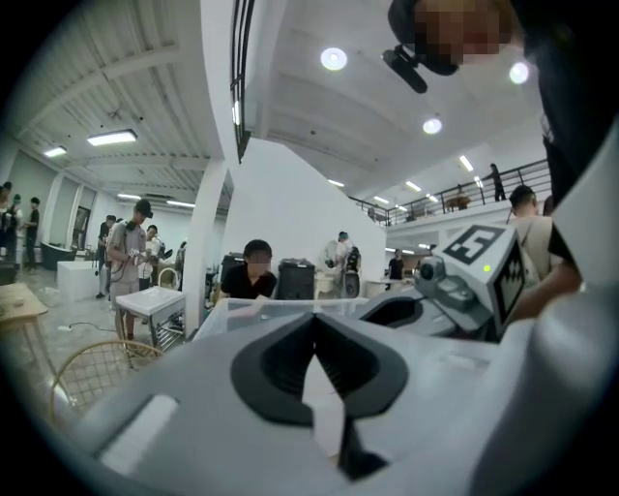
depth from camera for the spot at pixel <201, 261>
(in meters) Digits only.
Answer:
1.55
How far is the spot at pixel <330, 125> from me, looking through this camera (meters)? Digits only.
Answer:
4.61
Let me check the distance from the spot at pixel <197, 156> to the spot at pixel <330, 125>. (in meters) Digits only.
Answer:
4.75
